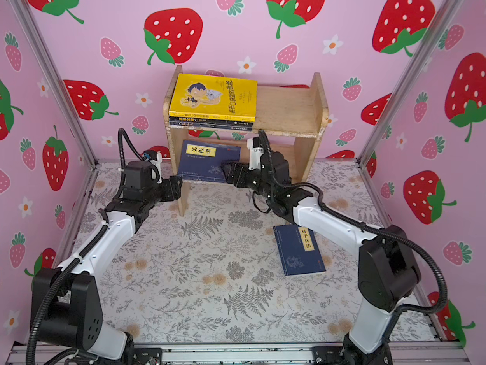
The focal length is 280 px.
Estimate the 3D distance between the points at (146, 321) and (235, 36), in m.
0.903
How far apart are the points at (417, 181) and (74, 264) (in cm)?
103.5
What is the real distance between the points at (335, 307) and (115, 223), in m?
0.692
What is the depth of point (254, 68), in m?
0.970
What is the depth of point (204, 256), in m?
0.958
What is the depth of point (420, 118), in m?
0.940
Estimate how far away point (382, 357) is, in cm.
75.6
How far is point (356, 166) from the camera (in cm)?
124.1
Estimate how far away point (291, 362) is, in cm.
76.8
